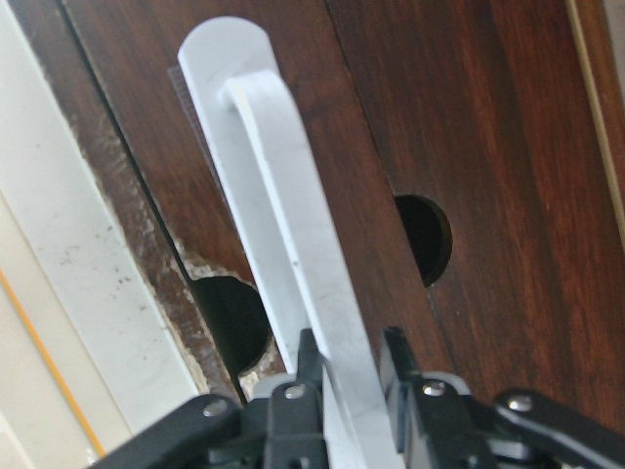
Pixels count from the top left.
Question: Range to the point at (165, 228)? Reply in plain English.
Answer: Maybe 15.2 centimeters.

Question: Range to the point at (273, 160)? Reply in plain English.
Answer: Maybe 12.8 centimeters.

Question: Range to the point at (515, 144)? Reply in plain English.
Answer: Maybe 18.4 centimeters.

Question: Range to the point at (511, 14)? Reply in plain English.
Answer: Maybe 17.6 centimeters.

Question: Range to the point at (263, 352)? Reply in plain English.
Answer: Maybe 16.7 centimeters.

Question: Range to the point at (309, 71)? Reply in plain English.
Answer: Maybe 15.9 centimeters.

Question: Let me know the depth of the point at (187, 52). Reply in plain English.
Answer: Somewhere near 14.0 centimeters.

